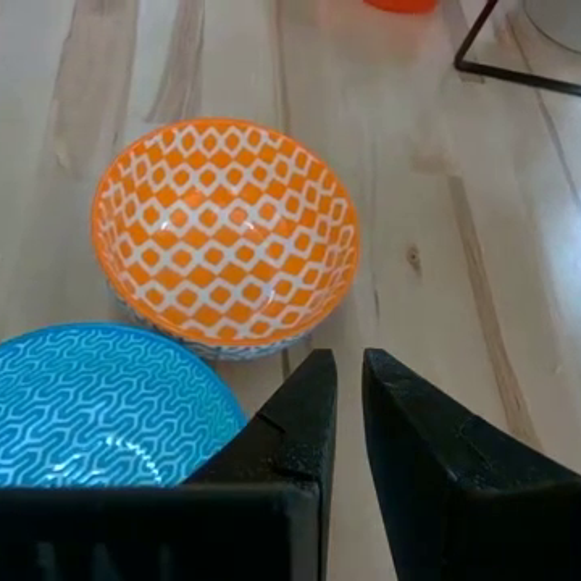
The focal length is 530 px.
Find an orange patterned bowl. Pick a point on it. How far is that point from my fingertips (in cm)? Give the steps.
Where the fingertips would meet: pixel (362, 381), depth ≈ 10.9 cm
Orange patterned bowl: pixel (225, 231), depth ≈ 27.7 cm
Ahead = object depth - fingertip depth = 27.7 - 10.9 = 16.8 cm
Right of the fingertips ≈ -5.5 cm
Down from the fingertips ≈ -5.0 cm
Straight-line distance = √(ahead² + right² + down²) = √(16.8² + (-5.5)² + (-5.0)²) = 18.4 cm
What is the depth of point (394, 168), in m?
0.345
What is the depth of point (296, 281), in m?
0.266
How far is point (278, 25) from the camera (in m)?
0.385
